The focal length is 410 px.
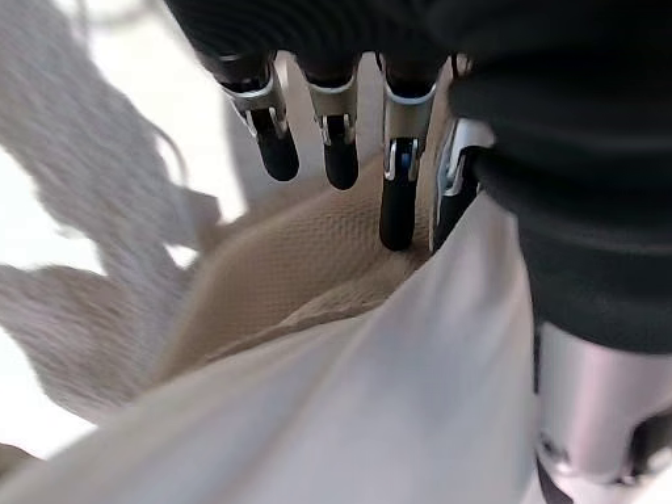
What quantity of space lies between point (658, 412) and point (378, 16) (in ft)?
0.265

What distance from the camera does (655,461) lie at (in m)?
0.073

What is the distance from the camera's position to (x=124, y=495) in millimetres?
116

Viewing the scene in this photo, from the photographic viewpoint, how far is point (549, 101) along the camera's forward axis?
1.96 inches

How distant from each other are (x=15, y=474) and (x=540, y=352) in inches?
6.29

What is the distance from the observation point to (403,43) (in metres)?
0.072

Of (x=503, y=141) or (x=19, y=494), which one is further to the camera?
(x=19, y=494)

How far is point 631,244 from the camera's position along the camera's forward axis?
0.167 feet

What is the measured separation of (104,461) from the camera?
0.123 meters

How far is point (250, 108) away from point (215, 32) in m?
0.060

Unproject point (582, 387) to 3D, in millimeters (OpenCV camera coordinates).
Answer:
(44, 25, 71)

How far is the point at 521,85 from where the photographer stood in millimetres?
52

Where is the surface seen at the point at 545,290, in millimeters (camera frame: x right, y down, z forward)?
(35, 7, 67)

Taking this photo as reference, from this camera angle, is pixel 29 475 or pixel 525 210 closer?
pixel 525 210

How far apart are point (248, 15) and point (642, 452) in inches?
4.12

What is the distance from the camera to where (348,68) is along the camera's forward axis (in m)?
0.130

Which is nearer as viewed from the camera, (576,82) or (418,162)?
(576,82)

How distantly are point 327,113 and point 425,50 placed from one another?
3.00 inches

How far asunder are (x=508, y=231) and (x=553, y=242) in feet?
0.217

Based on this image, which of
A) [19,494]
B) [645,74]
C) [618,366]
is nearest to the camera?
[645,74]

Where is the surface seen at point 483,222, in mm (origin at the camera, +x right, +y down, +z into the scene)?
(45, -9, 126)

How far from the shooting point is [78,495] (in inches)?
4.64

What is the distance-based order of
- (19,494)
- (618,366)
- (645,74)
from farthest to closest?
(19,494) → (618,366) → (645,74)
